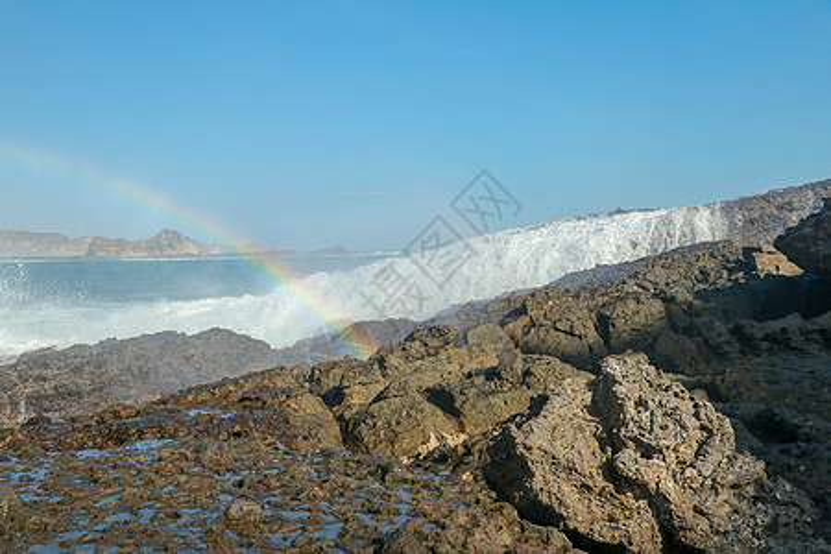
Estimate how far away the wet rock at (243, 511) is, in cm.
510.9
